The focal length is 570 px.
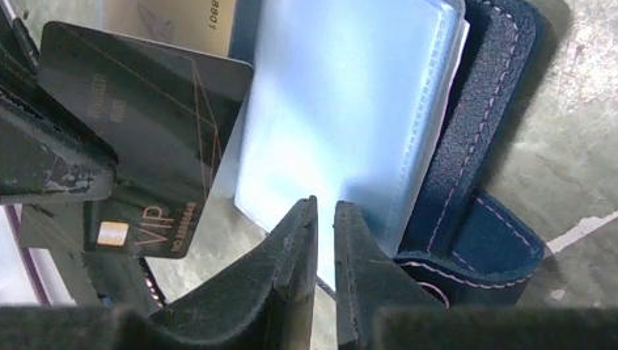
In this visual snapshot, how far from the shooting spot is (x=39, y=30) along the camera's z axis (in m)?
0.32

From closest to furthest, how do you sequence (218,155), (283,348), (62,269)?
(283,348)
(218,155)
(62,269)

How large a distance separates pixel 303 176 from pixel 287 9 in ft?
0.15

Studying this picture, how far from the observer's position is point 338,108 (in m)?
0.14

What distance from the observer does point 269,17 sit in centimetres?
14.6

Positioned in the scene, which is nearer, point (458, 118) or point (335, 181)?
point (458, 118)

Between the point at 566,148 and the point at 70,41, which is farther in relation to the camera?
the point at 70,41

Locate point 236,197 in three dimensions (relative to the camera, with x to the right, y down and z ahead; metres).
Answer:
(-0.024, 0.007, 0.190)

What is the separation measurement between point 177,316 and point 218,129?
0.10 m

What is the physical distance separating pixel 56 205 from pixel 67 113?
4.6 centimetres

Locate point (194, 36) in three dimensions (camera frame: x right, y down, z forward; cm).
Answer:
(-3.3, -4.0, 16.3)

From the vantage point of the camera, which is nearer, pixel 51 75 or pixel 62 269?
pixel 51 75

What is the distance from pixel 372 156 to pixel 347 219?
0.02 meters

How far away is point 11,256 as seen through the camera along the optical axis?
0.51 metres

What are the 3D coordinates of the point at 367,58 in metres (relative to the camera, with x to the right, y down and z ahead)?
(0.013, -0.026, 0.126)

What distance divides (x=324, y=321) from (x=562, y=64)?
0.12 meters

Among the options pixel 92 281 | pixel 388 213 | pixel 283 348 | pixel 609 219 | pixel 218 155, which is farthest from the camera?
pixel 92 281

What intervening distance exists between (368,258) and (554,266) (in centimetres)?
4.4

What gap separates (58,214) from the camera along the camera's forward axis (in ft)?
0.65

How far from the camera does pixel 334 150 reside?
0.474 ft

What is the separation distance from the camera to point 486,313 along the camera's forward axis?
0.109ft

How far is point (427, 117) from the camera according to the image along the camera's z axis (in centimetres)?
11.8

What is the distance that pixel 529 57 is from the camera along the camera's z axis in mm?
105
